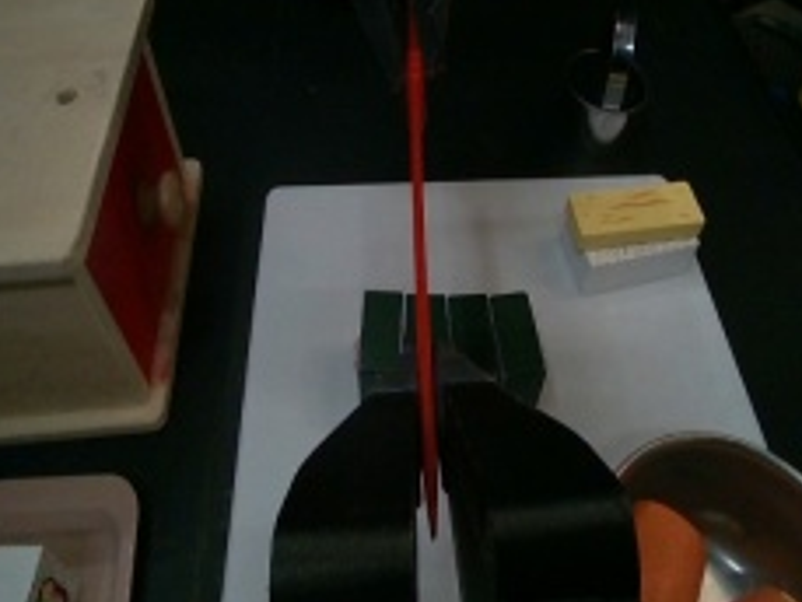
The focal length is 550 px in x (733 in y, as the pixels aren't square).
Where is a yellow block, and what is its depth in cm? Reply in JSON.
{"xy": [670, 211], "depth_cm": 32.2}
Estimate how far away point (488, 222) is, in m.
0.358
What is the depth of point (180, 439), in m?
0.285
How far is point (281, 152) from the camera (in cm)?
39.3
